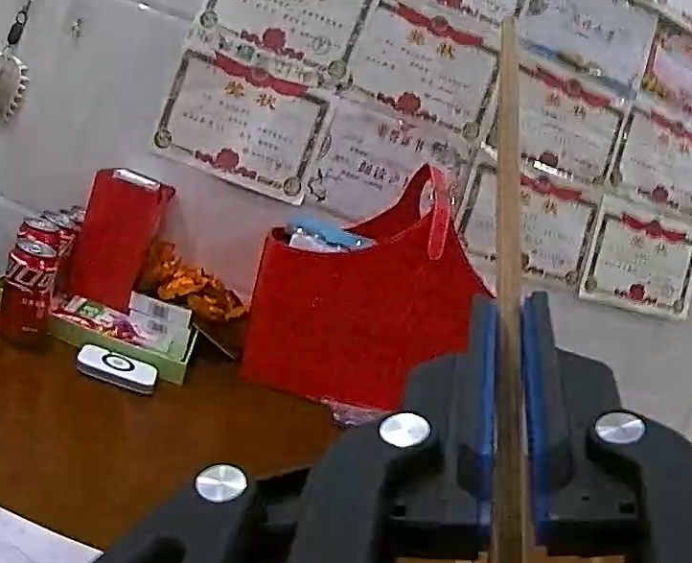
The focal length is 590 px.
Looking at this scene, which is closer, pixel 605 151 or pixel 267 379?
pixel 267 379

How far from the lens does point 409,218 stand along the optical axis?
0.987 m

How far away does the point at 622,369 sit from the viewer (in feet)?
3.737

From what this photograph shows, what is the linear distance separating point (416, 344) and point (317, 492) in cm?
77.8

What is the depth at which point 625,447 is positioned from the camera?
74mm

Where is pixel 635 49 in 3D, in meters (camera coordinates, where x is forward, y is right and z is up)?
(1.007, 0.570, 0.457)

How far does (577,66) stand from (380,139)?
40.9 centimetres

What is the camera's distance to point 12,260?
0.618 m

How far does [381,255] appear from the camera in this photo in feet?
2.661

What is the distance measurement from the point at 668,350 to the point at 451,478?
1.272m

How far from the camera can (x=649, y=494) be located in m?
0.065

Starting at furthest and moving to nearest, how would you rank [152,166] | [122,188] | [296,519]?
[152,166]
[122,188]
[296,519]

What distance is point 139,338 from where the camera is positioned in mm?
777

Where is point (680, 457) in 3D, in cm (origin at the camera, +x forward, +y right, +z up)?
(6.9, 4.3, -2.6)

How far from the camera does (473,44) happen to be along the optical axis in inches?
38.20

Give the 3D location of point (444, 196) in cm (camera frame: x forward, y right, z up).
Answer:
(82.5, 13.9, 12.1)

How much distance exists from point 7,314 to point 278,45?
0.611 m

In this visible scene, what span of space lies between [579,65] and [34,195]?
103.8cm

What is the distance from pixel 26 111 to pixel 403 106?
2.230ft

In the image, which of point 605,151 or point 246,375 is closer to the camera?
point 246,375

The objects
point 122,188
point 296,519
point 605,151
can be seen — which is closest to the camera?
point 296,519

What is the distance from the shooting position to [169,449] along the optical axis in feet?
1.879

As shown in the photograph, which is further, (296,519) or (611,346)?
(611,346)
